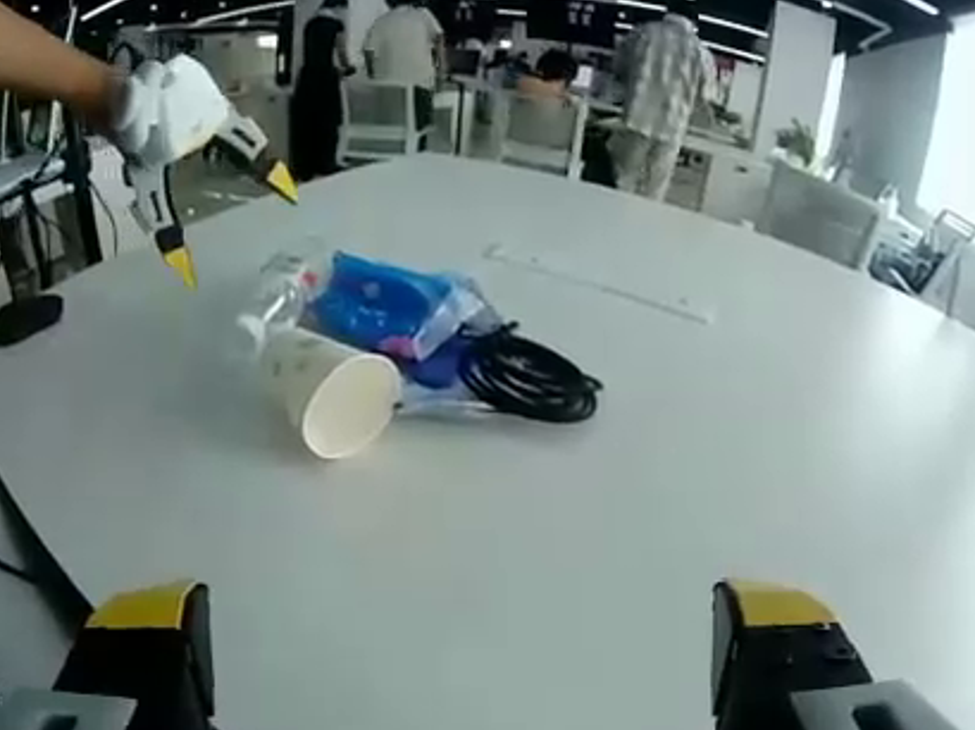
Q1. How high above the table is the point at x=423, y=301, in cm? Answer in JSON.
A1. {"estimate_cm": 4.6}

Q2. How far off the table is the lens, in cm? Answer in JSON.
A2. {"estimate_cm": 23.4}

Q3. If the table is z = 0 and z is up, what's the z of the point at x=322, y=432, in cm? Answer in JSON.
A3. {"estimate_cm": 2.3}

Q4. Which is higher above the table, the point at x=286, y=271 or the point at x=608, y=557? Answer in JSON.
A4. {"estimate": "point at x=286, y=271"}

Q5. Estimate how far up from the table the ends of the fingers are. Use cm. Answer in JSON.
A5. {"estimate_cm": 11.7}

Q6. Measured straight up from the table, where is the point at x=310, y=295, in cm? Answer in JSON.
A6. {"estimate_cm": 3.1}

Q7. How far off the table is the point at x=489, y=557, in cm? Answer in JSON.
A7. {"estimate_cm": 0.0}

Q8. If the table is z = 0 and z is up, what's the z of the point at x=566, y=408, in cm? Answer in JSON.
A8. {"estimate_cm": 1.6}

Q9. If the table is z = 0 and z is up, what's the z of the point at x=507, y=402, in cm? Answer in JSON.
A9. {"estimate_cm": 1.7}

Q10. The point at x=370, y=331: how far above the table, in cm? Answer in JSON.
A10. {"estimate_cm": 2.2}

